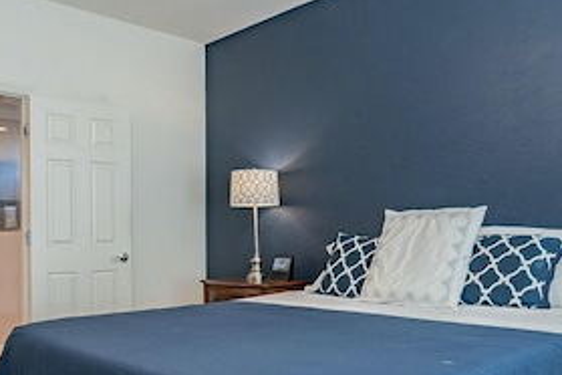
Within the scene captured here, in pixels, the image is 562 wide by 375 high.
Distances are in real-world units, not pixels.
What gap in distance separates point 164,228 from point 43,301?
3.82 ft

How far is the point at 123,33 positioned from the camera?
4771 millimetres

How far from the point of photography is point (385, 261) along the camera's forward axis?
3.13m

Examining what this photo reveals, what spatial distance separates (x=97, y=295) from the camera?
4.37 m

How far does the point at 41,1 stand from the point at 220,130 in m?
1.61

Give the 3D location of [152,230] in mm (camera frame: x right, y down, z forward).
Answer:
(-1040, 370, 4827)

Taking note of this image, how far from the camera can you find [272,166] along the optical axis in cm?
463

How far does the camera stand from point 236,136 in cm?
496

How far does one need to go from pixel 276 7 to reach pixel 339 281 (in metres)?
2.20

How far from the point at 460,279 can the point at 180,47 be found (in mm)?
3305

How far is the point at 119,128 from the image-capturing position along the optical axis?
15.0ft

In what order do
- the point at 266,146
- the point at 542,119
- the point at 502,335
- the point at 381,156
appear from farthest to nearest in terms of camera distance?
1. the point at 266,146
2. the point at 381,156
3. the point at 542,119
4. the point at 502,335

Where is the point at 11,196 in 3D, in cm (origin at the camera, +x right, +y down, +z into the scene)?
(-286, 13, 643)

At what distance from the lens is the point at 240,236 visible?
16.0 ft

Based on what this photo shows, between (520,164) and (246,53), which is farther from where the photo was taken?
(246,53)

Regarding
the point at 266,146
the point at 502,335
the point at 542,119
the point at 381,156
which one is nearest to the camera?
the point at 502,335

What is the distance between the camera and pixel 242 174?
14.2 ft

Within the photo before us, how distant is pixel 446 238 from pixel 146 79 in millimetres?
2942

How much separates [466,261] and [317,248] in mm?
1545

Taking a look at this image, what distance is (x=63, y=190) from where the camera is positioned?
4242 mm

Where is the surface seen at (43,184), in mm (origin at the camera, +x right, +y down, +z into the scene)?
(-1626, -2, 4149)

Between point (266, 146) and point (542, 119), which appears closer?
point (542, 119)

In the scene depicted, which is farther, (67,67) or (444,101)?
(67,67)
